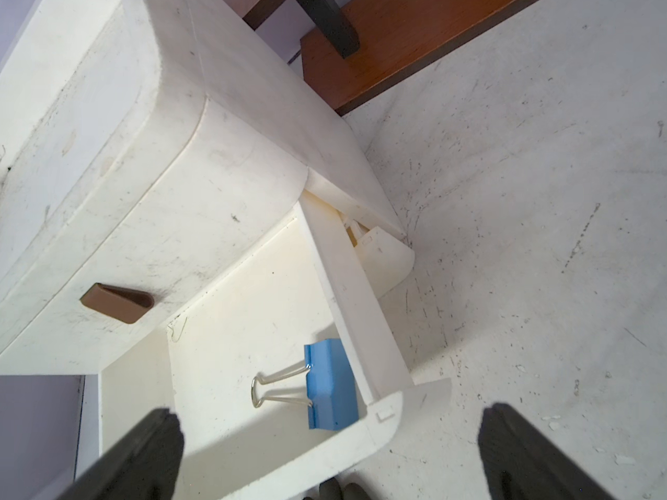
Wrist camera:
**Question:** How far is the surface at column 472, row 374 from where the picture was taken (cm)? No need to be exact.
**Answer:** 28 centimeters

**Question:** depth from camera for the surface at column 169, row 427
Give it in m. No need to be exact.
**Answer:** 0.09 meters

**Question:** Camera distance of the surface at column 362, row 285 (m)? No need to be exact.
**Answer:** 0.24 meters

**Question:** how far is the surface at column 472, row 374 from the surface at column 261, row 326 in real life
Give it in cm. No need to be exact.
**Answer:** 17 centimeters

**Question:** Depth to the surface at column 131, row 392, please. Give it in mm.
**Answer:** 316 millimeters

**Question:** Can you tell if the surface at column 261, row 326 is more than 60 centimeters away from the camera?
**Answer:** no

